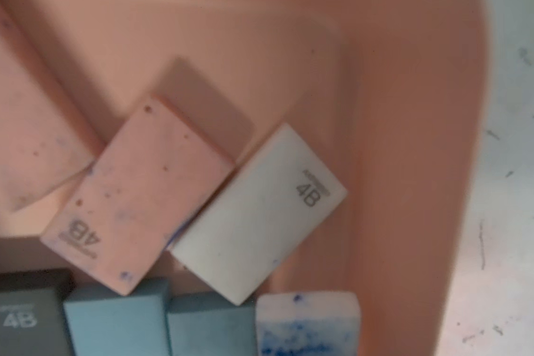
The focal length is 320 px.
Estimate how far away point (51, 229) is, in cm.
8.0
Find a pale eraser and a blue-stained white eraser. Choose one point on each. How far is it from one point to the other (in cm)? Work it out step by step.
Pale eraser: at (159, 170), depth ≈ 8.0 cm
Blue-stained white eraser: at (306, 326), depth ≈ 8.2 cm
Offset across the image ≈ 5.3 cm
Depth offset = 8.2 − 8.0 = 0.2 cm
Total distance = √(offset across the image² + depth offset²) = √(5.3² + 0.2²) = 5.3 cm
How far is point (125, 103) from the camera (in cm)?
8.3
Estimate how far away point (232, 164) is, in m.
0.084
